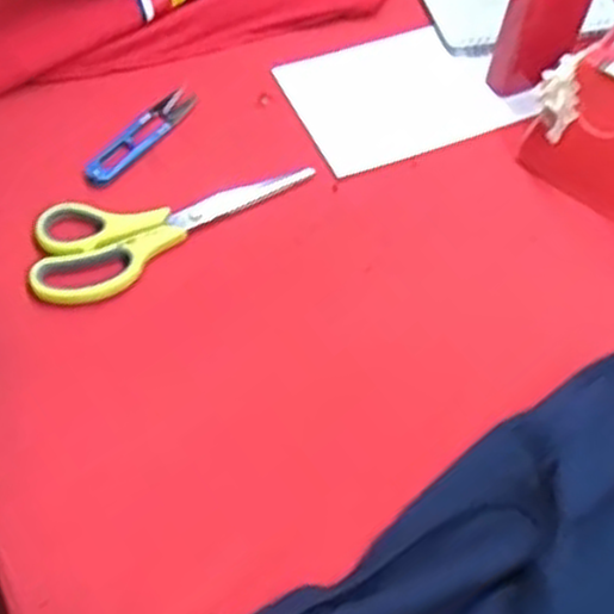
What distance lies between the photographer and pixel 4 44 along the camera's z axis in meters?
0.61

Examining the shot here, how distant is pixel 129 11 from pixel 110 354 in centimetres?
26.8

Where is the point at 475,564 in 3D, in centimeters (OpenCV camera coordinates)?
(7.7, 12.0, 46.2)

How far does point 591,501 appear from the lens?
0.47 m

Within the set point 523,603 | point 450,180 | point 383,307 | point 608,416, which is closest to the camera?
point 523,603

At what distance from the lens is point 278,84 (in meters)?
0.65

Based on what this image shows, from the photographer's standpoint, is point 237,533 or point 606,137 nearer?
point 237,533

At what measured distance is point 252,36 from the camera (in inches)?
26.44

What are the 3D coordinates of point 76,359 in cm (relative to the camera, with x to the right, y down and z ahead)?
(-12.9, 3.0, 51.9)

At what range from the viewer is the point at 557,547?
45.3 centimetres

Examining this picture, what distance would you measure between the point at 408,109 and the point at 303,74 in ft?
0.26

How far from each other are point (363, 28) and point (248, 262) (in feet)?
0.76

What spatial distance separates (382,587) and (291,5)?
420 mm

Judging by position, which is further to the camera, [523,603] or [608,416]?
[608,416]

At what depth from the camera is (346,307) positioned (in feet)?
1.82

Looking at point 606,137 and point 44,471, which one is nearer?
point 44,471

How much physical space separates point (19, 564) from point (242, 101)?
33.4 centimetres

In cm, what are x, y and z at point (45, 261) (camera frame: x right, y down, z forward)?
(-15.5, -2.7, 54.1)

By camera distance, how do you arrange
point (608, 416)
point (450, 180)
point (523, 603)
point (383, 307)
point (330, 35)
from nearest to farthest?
1. point (523, 603)
2. point (608, 416)
3. point (383, 307)
4. point (450, 180)
5. point (330, 35)

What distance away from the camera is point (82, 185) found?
0.59m

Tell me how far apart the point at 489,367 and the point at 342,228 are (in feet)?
0.40

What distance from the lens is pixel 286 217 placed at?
22.99 inches

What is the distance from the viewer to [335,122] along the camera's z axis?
24.55 inches
